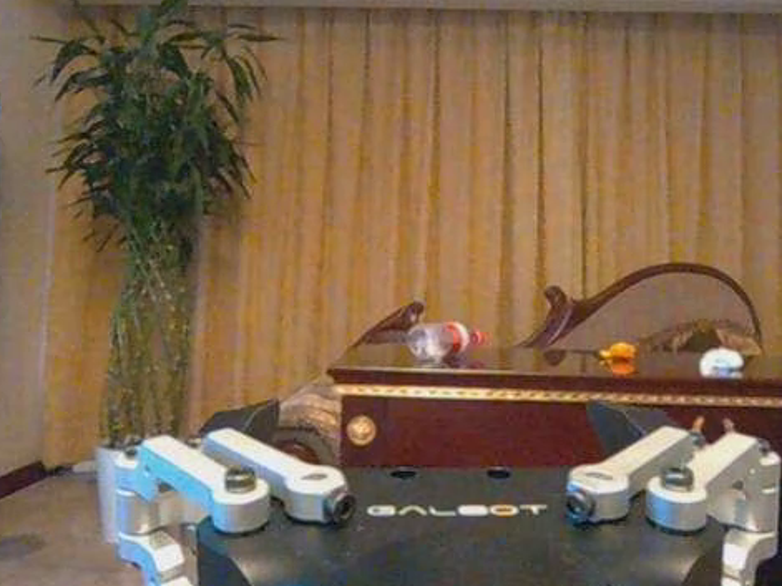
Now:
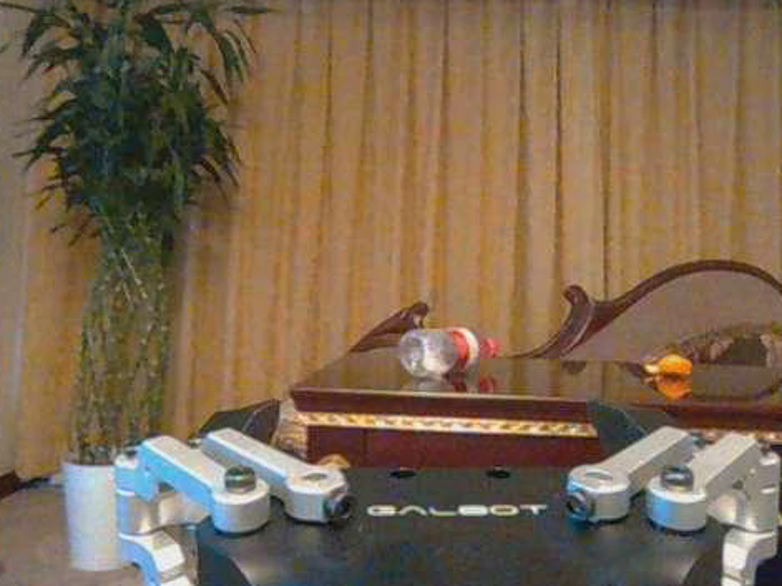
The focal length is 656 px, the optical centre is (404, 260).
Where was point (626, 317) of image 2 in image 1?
[601, 314]
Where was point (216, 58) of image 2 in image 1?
[229, 82]
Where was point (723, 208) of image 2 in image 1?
[689, 215]
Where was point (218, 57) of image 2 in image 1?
[231, 80]
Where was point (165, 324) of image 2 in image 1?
[185, 323]
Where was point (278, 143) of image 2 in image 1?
[283, 156]
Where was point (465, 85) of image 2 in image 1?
[455, 103]
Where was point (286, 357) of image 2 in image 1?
[292, 354]
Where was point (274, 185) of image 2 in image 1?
[280, 195]
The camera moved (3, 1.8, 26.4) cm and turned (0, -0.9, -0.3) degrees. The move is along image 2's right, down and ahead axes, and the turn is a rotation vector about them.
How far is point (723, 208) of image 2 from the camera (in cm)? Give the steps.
Same point in image 1: (689, 215)
Lens distortion: small
With the camera's turn undone = (689, 215) rotated by (0, 0.9, 0.3) degrees = (702, 216)
Shift in x = 702 - 723 = -21 px
Pixels from centre = 702 - 404 = 298 px
Depth = (focal length * move right - pixels from centre * move ahead) / shift = (656 * 3 - 298 * 26.4) / (-21) = (1968 - 7867.2) / (-21) = -5899.2 / (-21) = 280.9 cm
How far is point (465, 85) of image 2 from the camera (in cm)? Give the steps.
Same point in image 1: (455, 103)
Lens distortion: small
With the camera's turn undone = (455, 103) rotated by (0, 0.9, 0.3) degrees = (466, 103)
Shift in y = 103 - 85 = 18 px
Pixels from centre = 103 - 260 = -157 px
Depth = (focal length * move down - pixels from centre * move ahead) / shift = (656 * 1.8 - (-157) * 26.4) / 18 = (1180.8 - (-4144.8)) / 18 = 5325.6 / 18 = 295.9 cm
